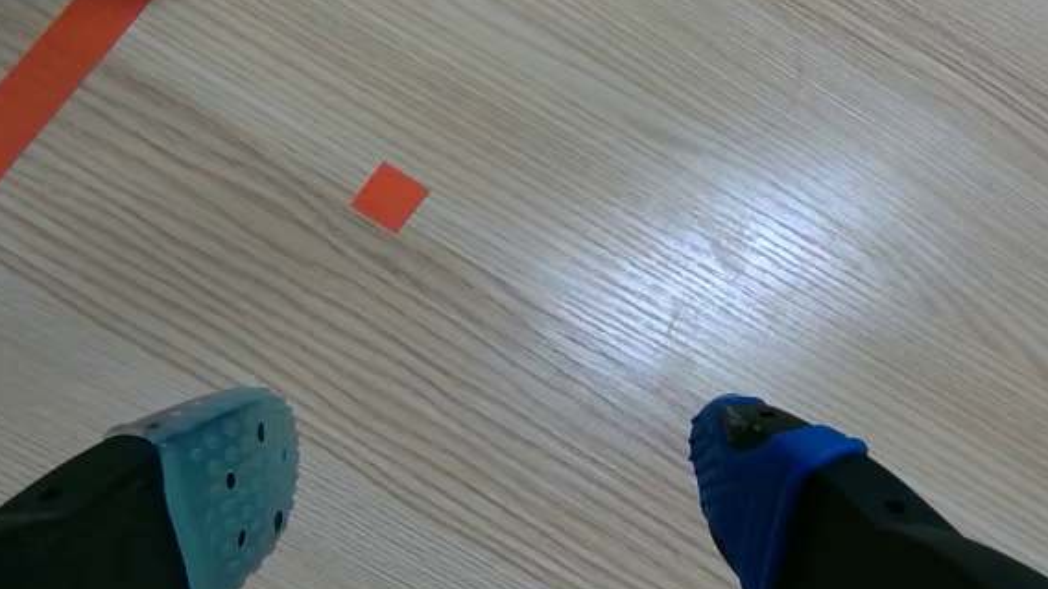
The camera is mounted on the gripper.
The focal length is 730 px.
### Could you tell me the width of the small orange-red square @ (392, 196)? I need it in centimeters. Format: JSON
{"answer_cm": 1.9}

